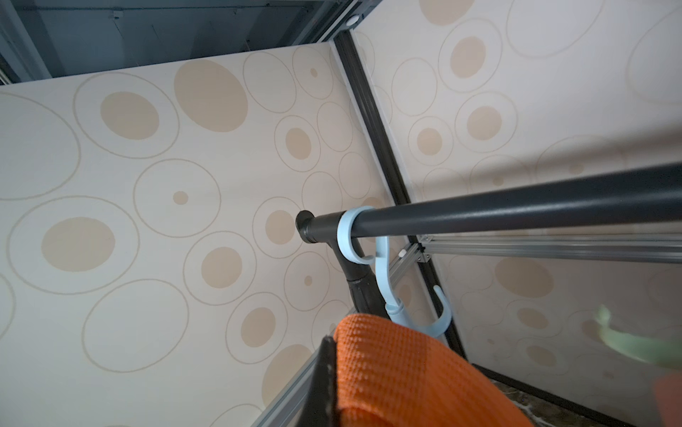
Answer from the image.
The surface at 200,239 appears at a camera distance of 34.6 centimetres.
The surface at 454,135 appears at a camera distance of 49.0 centimetres.
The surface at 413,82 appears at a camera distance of 49.8 centimetres.
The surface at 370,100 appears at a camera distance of 56.9 centimetres.
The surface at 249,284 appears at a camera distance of 38.6 centimetres.
